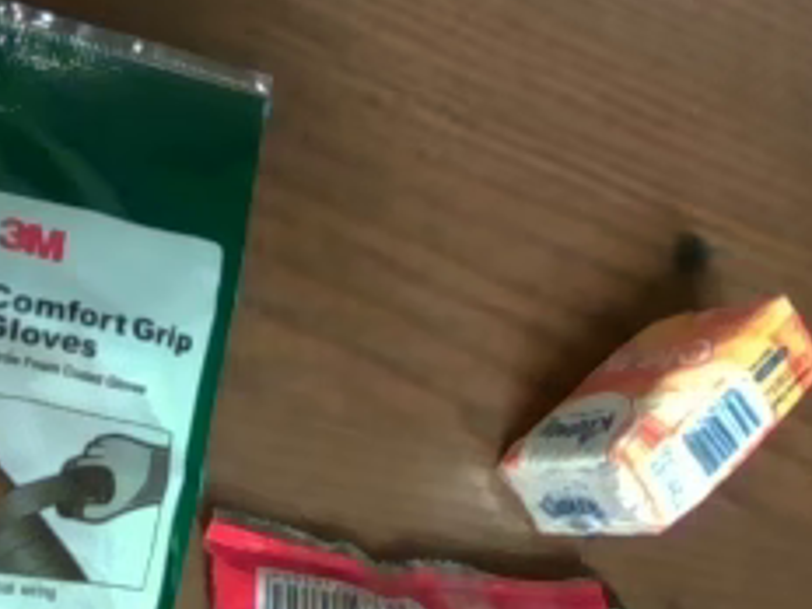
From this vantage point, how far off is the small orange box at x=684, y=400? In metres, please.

0.280 m.

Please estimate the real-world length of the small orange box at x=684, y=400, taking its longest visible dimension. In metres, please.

0.086 m.

